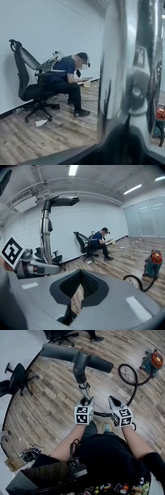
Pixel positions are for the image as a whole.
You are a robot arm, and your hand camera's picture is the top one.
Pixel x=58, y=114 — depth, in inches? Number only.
66.5
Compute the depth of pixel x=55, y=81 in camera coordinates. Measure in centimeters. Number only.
148.8
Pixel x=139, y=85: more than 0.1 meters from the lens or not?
no
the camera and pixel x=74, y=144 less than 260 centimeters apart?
yes
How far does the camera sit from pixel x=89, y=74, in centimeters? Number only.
363.2
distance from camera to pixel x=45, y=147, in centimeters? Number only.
100.6
